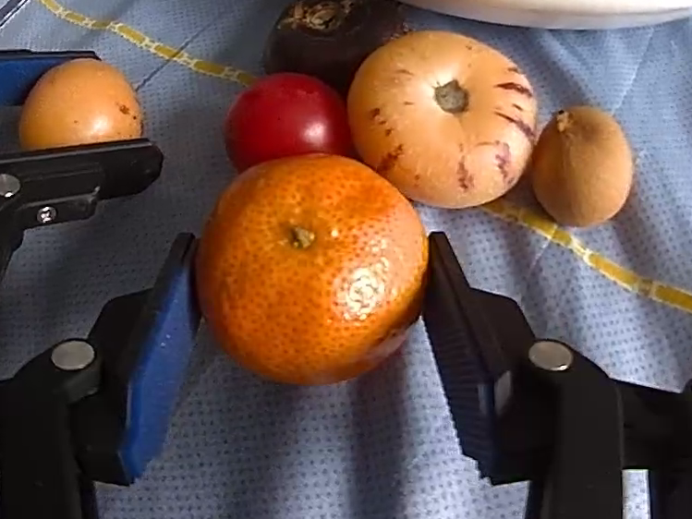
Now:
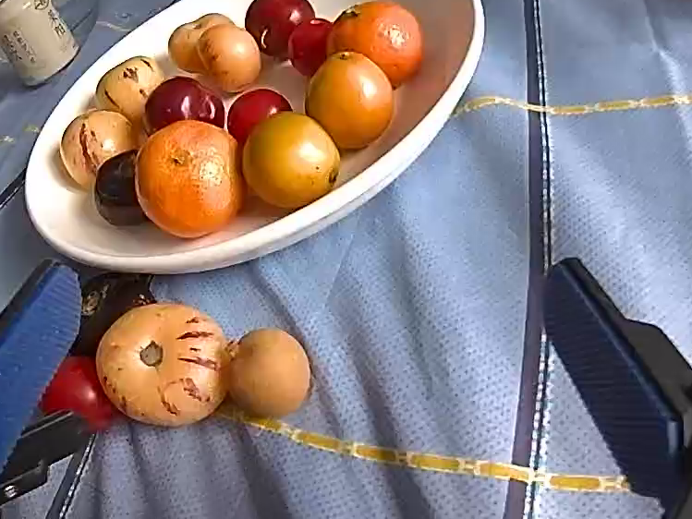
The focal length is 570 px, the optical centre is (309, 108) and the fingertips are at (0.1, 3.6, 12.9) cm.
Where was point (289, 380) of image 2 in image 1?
[622, 179]
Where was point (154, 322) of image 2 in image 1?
[462, 56]
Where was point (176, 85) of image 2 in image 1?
out of view
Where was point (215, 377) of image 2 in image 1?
[529, 152]
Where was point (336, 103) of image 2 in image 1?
out of view
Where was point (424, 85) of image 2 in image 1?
out of view
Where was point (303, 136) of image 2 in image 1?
out of view
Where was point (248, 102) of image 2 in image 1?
out of view
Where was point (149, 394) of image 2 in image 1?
[442, 150]
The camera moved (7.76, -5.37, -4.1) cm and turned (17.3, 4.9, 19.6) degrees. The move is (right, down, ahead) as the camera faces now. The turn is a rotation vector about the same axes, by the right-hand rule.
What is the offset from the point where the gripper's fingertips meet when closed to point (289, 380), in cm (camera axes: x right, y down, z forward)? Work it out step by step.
Match in image 1: (622, 179)
Lens distortion: too large to triangulate
Estimated depth ≈ 15.8 cm
Right of the camera ≈ -0.6 cm
Down from the camera ≈ 8.2 cm
Offset = (right, down, depth) - fingertips = (-0.6, 8.2, 15.8) - (0.1, 3.6, 12.9) = (-0.7, 4.6, 2.9) cm
Would the fingertips close on that exact spot? no
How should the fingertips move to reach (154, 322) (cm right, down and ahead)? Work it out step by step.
Match in image 1: (462, 56)
Lens distortion: large, but it has little effect on this depth
Corrected for the turn = (462, 56) rotated by (-17.3, -4.9, -19.6) degrees = (415, 186)
Shift in x = 415 - 154 = 261 px
Pixels from centre = 415 - 309 = 106 px
Depth = (focal length · move right - pixels from centre · move ahead) / shift = (570 · 7.76 - 106 · (-4.1)) / 261 = (4423.2 - (-434.6)) / 261 = 4857.8 / 261 = 18.6 cm
Right of the camera ≈ -5.5 cm
Down from the camera ≈ 7.6 cm
Offset = (right, down, depth) - fingertips = (-5.5, 7.6, 18.6) - (0.1, 3.6, 12.9) = (-5.6, 4.0, 5.7) cm
Would the fingertips close on that exact spot? no
